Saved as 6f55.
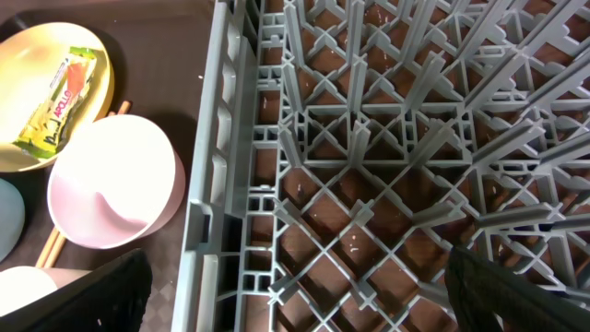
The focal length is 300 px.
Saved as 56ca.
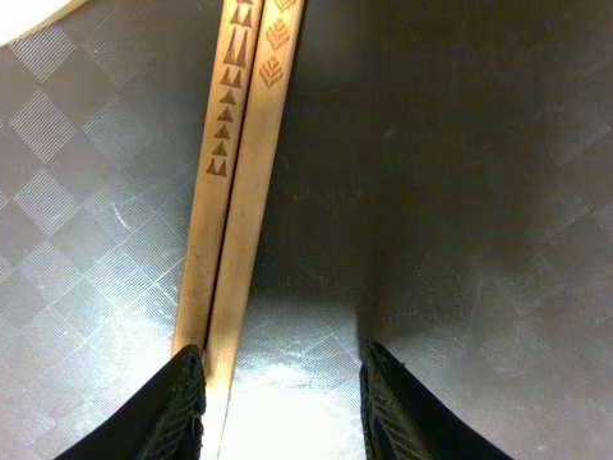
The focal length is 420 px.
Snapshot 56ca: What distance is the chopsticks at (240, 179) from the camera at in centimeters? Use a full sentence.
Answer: From the lens, the chopsticks at (240, 179) are about 9.1 centimetres away.
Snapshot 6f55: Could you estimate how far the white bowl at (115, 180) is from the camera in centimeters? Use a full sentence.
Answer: The white bowl at (115, 180) is at a depth of 30.0 centimetres.
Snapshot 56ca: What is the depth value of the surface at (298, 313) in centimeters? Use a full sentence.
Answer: Relative to the camera, the surface at (298, 313) sits at a depth of 10.2 centimetres.
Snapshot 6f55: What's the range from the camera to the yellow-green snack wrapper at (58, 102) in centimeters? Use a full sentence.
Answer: The photo places the yellow-green snack wrapper at (58, 102) at a depth of 32.8 centimetres.
